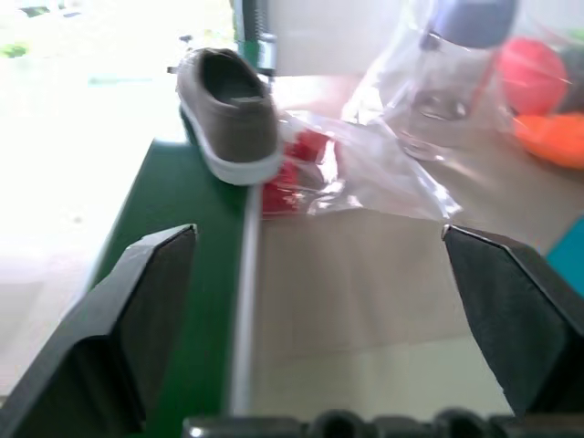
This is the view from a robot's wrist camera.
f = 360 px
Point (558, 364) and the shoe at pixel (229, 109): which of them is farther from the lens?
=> The shoe at pixel (229, 109) is further away.
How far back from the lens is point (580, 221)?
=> Roughly 20.2cm from the viewpoint.
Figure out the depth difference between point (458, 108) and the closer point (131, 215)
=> Roughly 9.3cm.
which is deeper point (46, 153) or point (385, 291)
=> Point (46, 153) is further.
